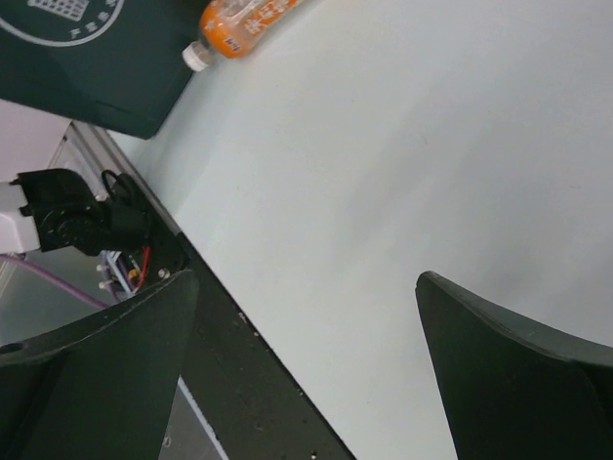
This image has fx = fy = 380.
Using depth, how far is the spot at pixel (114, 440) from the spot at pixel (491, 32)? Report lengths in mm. Roughly 374 millimeters
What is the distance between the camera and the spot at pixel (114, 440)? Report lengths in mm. Roughly 89 millimeters
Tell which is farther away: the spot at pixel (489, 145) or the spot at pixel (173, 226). The spot at pixel (173, 226)
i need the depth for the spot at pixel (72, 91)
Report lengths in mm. Roughly 421 millimeters
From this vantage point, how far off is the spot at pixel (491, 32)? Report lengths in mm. Roughly 318 millimeters
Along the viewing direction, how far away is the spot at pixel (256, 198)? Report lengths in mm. Roughly 432 millimeters
